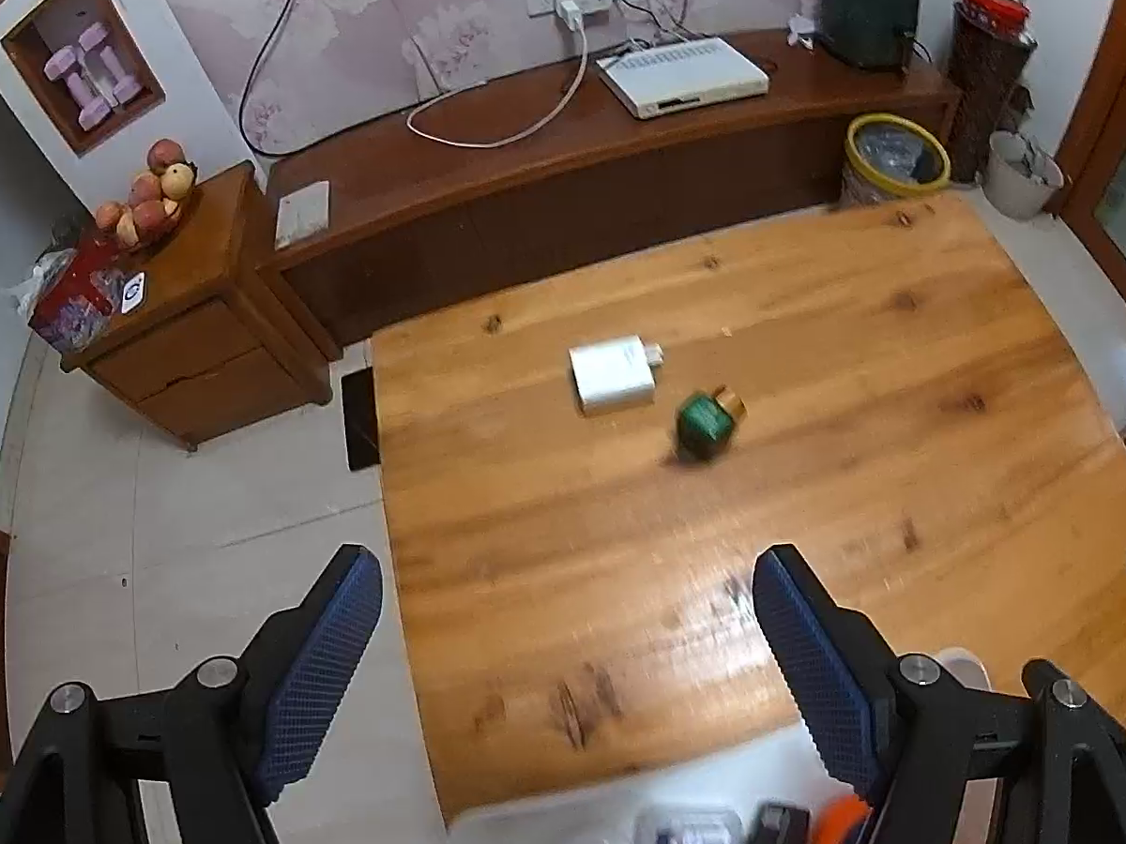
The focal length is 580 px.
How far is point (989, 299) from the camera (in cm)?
44.1
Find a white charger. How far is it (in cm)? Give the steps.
Location: (615, 372)
Edge pixels: (612, 340), (627, 402)
Size in pixels = √((627 - 612)² + (402 - 340)²) = 64 px
True size ≈ 5.0 cm
Depth = focal length × true size / size in pixels = 580 × 5.0 / 64 = 45.3 cm
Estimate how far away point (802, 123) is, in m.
1.098
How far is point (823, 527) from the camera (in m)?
0.372
